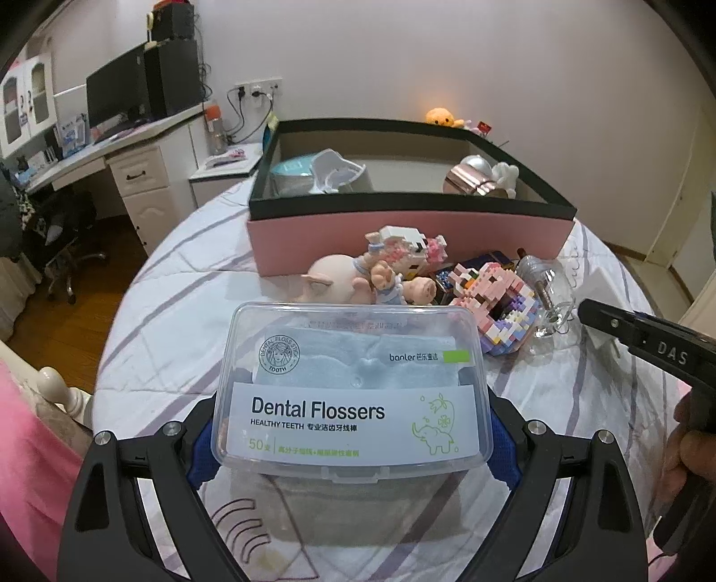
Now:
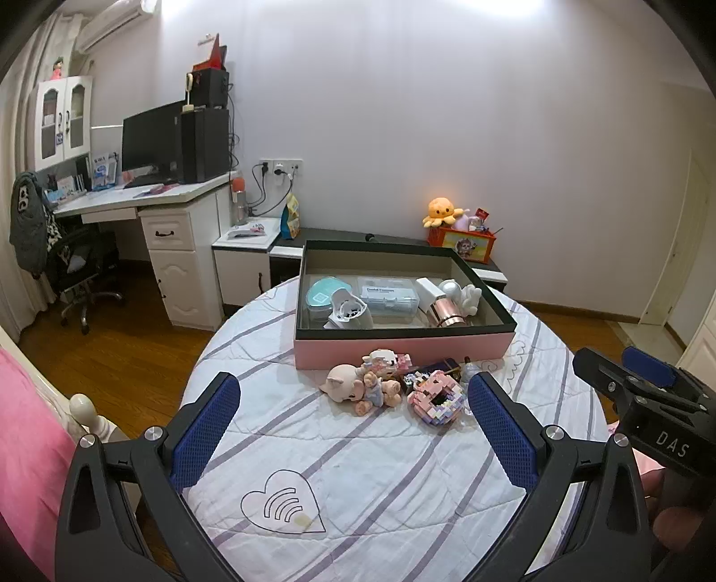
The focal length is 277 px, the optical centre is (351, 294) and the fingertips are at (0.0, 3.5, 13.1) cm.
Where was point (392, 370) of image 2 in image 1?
[419, 261]
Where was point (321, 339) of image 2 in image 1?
[293, 215]
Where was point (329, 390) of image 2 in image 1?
[310, 304]
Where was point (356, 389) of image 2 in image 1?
[357, 296]
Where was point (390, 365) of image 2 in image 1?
[416, 252]
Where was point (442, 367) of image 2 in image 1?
[492, 260]
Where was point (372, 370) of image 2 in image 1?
[386, 258]
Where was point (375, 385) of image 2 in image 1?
[393, 288]
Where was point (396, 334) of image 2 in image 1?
[415, 203]
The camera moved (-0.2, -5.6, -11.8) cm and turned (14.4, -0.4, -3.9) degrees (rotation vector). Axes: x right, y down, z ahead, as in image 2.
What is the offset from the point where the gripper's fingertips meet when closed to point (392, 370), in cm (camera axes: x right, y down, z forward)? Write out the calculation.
Match in image 1: (419, 261)
Lens distortion: too large to triangulate
Depth by eye ≈ 27.4 cm
Right of the camera ≈ 4.2 cm
Down from the camera ≈ 7.8 cm
Offset = (right, down, depth) − fingertips = (4.2, 7.8, 27.4) − (0.0, 3.5, 13.1) = (4.2, 4.3, 14.3) cm
Between the fingers? no
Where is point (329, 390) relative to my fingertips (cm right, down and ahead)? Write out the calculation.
Match in image 1: (310, 304)
Lens distortion: small
With the camera's turn undone = (310, 304) rotated by (-14.4, 0.4, 3.9) degrees = (307, 373)
Shift in x = 307 − 329 = -22 px
Pixels from centre = 307 − 351 = -44 px
Depth = (focal length × move right − pixels from centre × move ahead) ÷ shift = (277 × (-0.2) − (-44) × (-11.8)) ÷ (-22) = (-55.4 − 519.2) ÷ (-22) = -574.6 ÷ (-22) = 26.1 cm
Right of the camera ≈ -2.2 cm
Down from the camera ≈ 9.5 cm
Offset = (right, down, depth) − fingertips = (-2.2, 9.5, 26.1) − (0.0, 3.5, 13.1) = (-2.2, 6.0, 13.0) cm
Between the fingers? no
